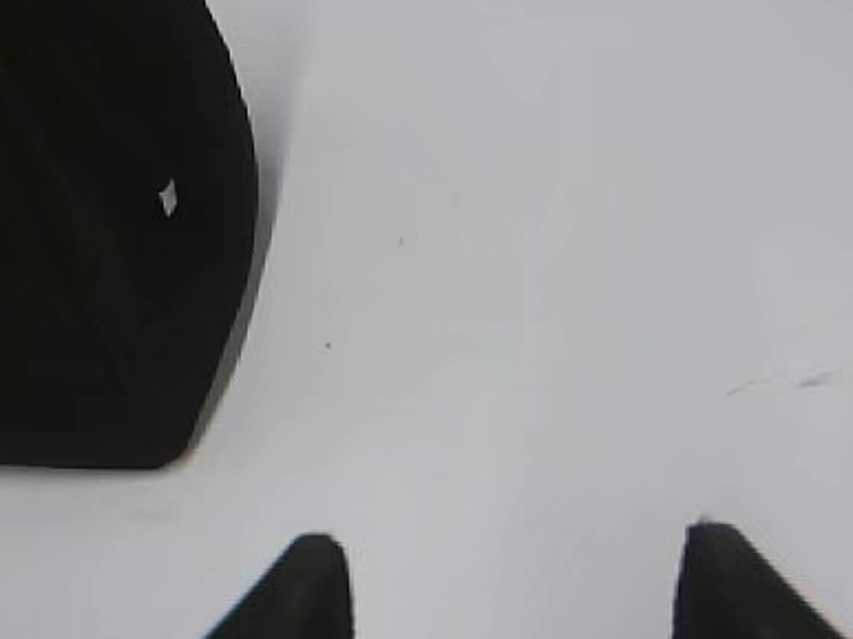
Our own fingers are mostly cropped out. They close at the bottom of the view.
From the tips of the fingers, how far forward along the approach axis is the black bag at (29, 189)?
0.197 meters.

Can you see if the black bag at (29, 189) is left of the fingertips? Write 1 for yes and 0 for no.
1

